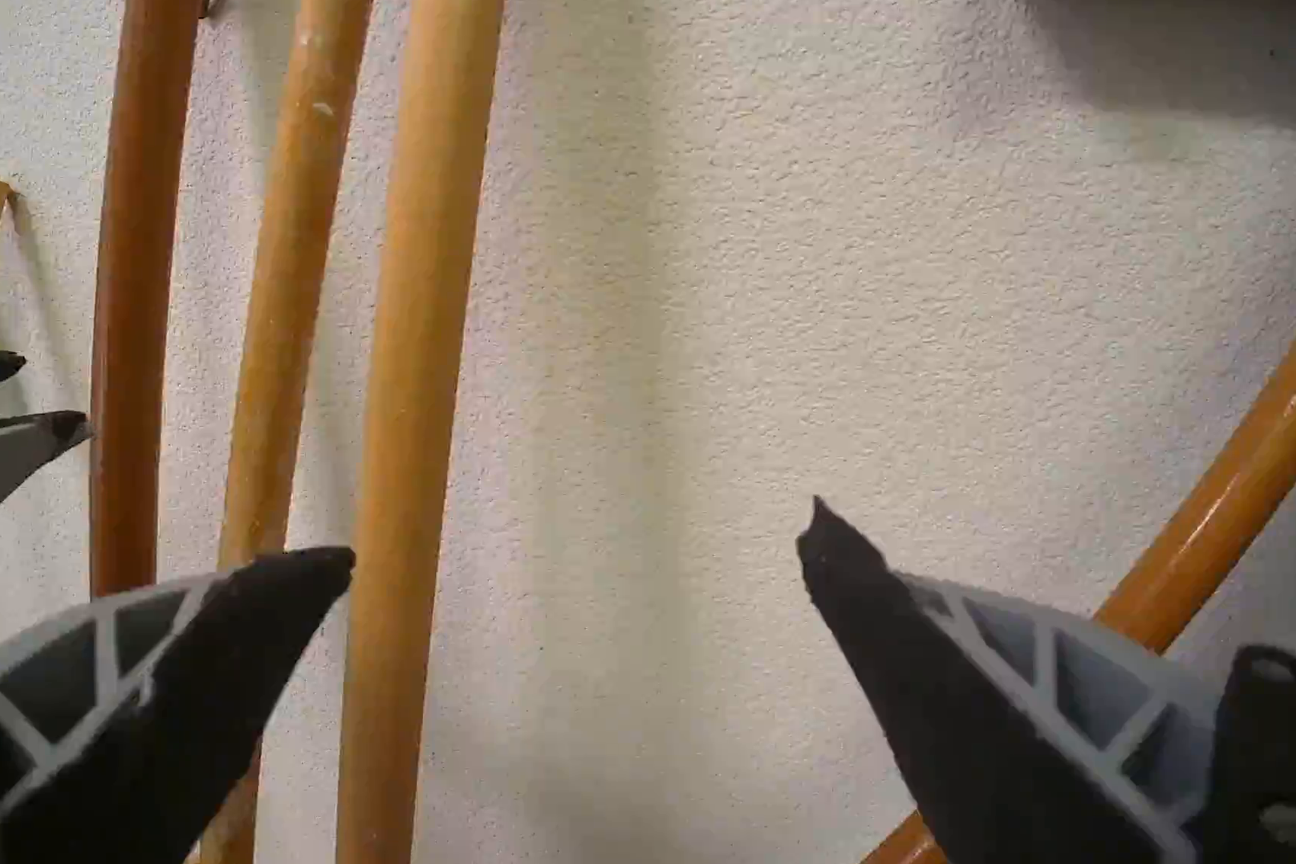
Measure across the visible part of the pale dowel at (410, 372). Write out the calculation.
Actual span ≈ 2.9 cm
Opposite edges: (370, 368), (456, 377)
Span in pixels = sqrt((456 - 370)^2 + (377 - 368)^2) = 86 px
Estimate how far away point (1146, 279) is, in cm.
24.4
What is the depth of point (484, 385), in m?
0.34
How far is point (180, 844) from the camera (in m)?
0.07
